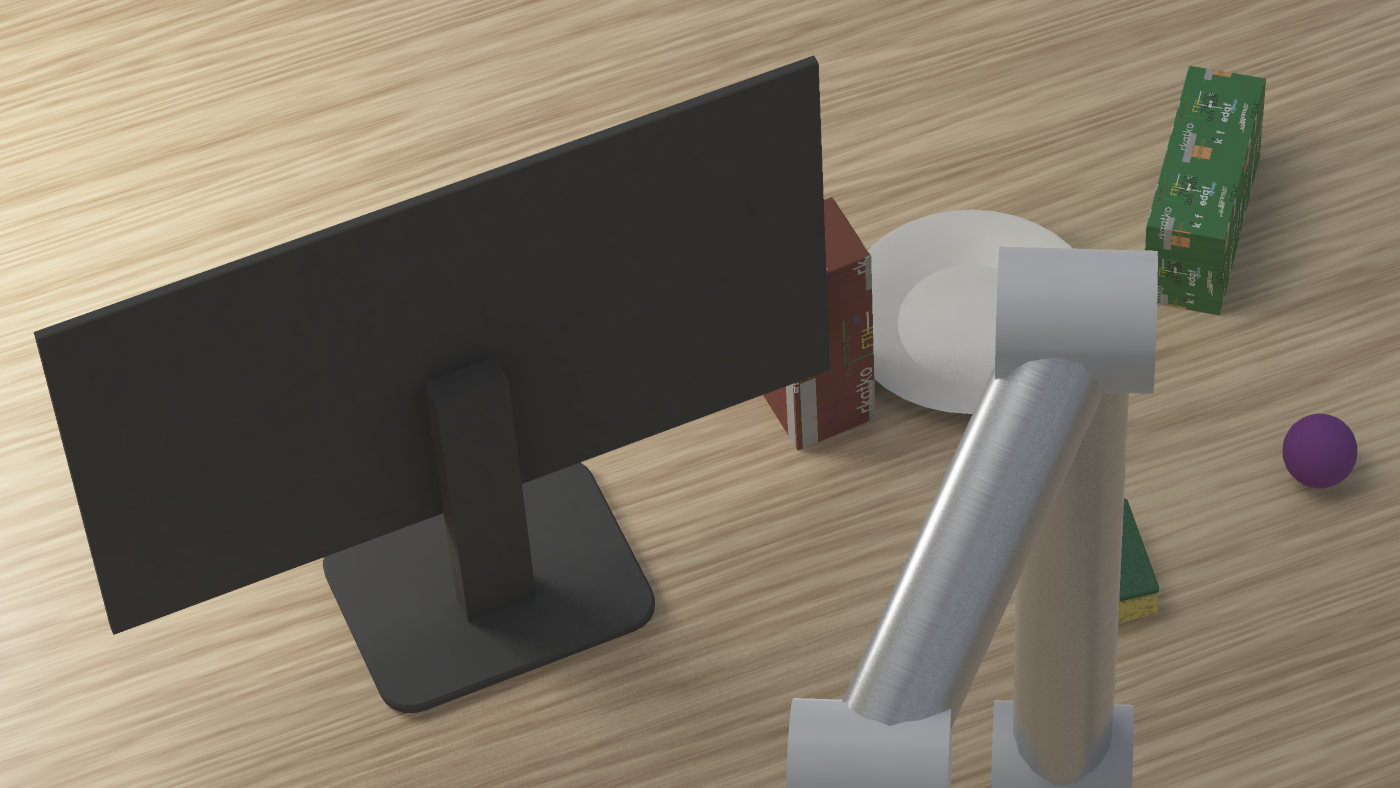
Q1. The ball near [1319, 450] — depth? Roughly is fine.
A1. 3.5 meters

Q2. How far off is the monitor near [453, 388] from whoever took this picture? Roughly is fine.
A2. 3.3 meters

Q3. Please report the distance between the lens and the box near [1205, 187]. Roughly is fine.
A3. 3.6 meters

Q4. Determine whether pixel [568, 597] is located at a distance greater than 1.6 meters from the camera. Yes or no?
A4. Yes

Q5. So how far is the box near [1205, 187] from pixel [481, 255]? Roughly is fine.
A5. 0.7 meters

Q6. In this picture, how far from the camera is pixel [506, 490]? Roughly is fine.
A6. 3.4 meters

